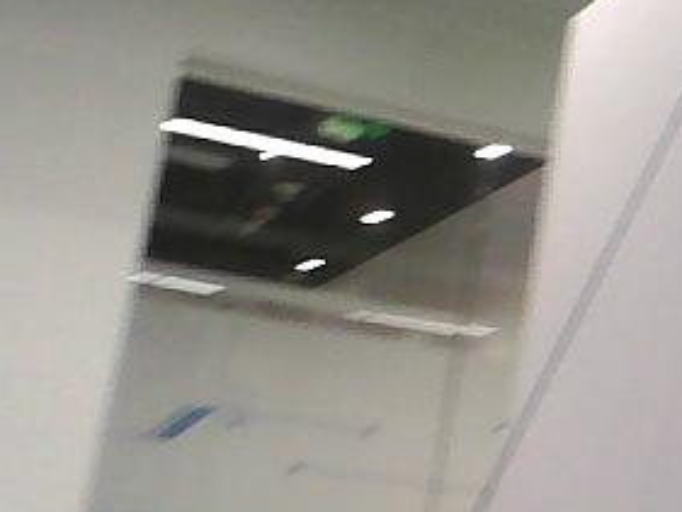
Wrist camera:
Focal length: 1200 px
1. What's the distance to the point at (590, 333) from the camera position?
1.35 m.
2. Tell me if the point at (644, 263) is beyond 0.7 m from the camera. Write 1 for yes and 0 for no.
1
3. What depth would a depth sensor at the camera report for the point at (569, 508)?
1.24 m.
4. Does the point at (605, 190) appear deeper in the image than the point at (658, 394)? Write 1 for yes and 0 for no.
1
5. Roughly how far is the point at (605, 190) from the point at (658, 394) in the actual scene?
0.34 m.
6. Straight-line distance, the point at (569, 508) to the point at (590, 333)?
0.21 m.
